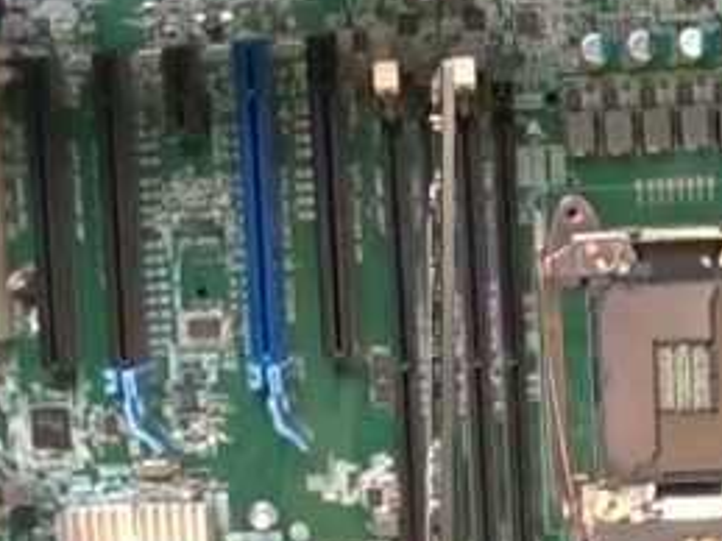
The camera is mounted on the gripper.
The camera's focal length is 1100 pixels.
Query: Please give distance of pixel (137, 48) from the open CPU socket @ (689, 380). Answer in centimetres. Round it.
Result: 18
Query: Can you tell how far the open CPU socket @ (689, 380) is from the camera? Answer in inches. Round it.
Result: 12
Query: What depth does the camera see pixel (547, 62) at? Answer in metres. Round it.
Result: 0.31
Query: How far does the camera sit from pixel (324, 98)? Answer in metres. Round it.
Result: 0.30
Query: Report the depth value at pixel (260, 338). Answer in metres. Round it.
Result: 0.31
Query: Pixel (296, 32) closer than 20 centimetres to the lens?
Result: No
